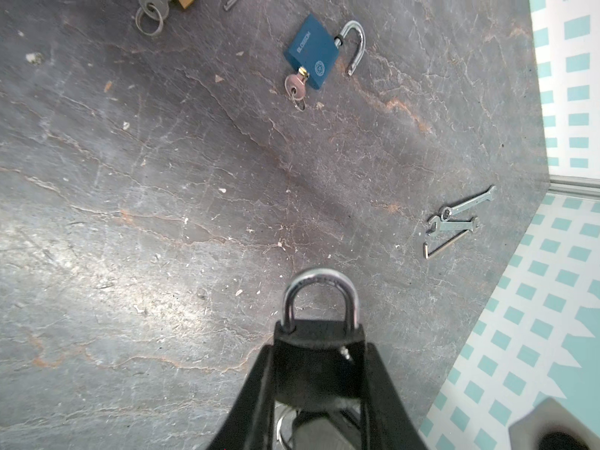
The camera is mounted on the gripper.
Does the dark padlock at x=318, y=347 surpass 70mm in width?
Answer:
No.
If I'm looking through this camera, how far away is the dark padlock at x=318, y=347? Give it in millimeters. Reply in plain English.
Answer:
I'd say 82mm.
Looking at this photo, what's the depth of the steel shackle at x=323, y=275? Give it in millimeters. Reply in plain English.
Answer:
The depth is 86mm.
